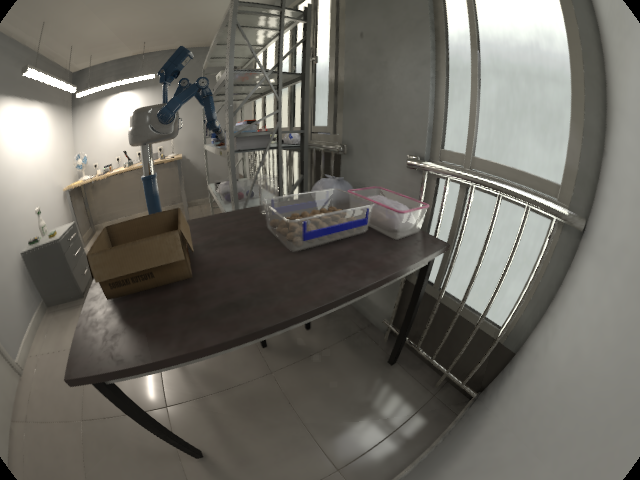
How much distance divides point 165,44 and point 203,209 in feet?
8.660

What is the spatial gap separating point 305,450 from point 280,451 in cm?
10.5

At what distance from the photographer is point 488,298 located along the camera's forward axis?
2.512ft

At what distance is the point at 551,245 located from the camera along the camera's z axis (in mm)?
492

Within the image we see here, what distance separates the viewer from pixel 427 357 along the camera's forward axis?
0.976 metres

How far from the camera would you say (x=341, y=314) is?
1472 mm

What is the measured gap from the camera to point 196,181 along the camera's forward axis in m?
3.268

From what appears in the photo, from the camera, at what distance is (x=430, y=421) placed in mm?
775

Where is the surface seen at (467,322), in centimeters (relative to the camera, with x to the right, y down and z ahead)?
(65.0, 36.3, 84.0)

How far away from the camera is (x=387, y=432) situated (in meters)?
0.758

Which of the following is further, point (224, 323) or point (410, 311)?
point (410, 311)

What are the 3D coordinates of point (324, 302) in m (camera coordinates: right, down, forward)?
(0.010, 0.138, 0.502)

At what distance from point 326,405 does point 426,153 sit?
1198 mm

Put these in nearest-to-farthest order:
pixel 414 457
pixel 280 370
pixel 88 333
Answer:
pixel 88 333 → pixel 414 457 → pixel 280 370

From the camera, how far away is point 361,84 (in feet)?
3.251

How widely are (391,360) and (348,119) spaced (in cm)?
132.1

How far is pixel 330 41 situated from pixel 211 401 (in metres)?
2.142

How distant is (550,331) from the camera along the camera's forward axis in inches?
13.54

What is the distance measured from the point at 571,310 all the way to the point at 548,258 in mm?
350

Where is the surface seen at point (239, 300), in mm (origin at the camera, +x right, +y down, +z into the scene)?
(-182, 137, 494)

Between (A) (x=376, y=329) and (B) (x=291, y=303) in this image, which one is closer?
(B) (x=291, y=303)

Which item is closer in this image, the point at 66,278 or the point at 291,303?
the point at 291,303

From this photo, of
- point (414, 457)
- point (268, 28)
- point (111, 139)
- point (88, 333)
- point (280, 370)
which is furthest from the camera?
point (111, 139)
